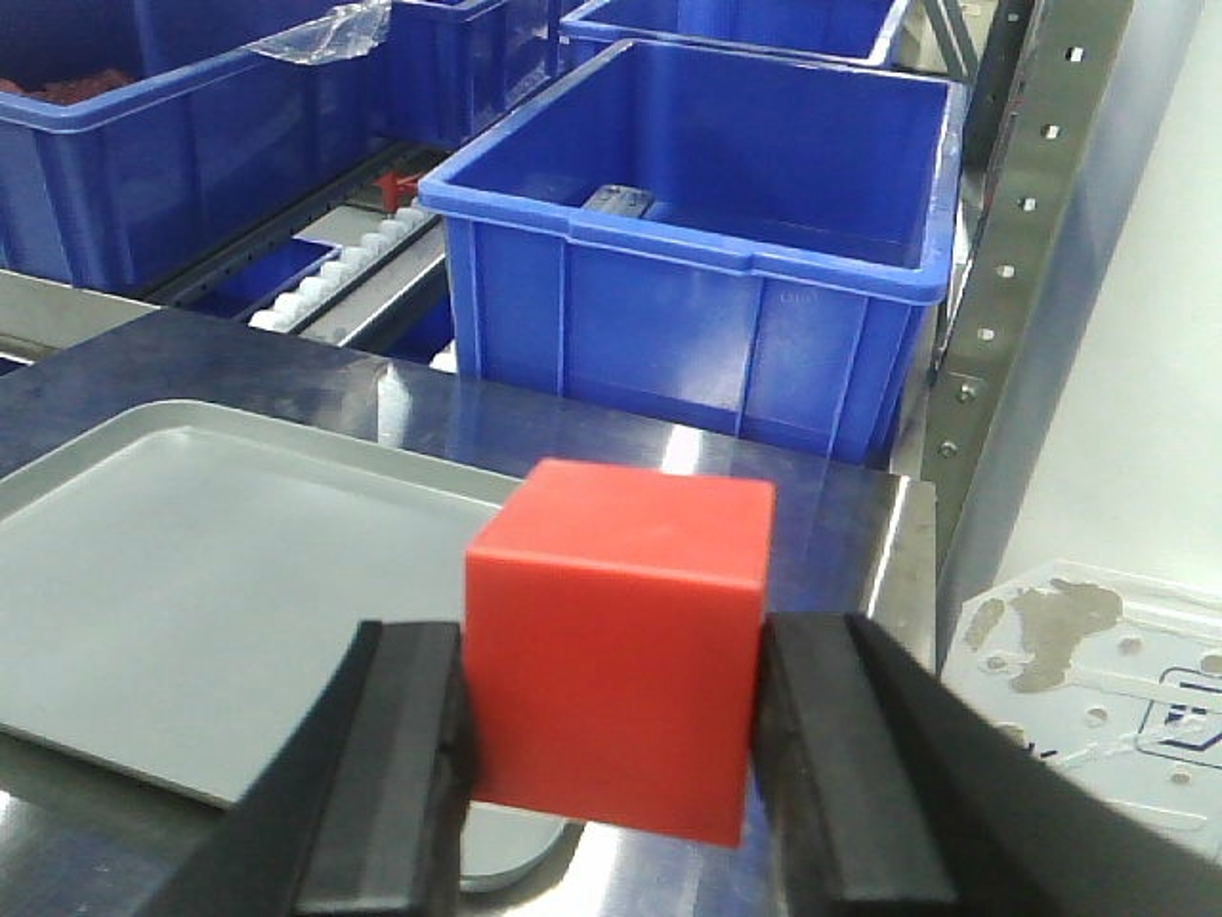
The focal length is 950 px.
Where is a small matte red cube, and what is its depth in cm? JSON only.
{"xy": [617, 581], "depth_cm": 10.6}
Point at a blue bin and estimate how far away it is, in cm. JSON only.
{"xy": [753, 310], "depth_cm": 59.8}
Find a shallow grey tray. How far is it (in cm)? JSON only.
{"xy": [197, 553], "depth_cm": 48.1}
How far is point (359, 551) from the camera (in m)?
0.493
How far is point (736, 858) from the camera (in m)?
0.359
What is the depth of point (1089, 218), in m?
0.757
